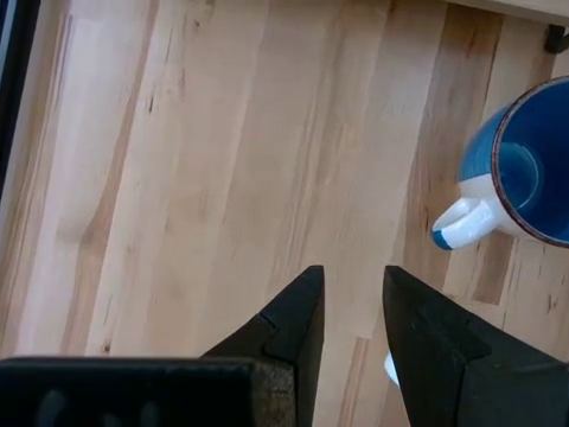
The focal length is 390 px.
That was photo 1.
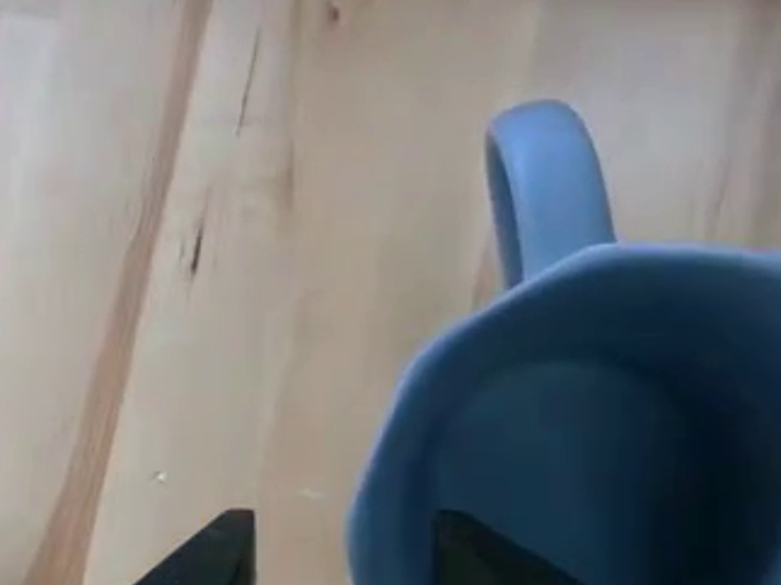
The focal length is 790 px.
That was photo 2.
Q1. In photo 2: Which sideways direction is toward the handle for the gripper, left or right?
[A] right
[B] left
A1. [A]

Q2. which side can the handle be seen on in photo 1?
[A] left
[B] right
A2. [B]

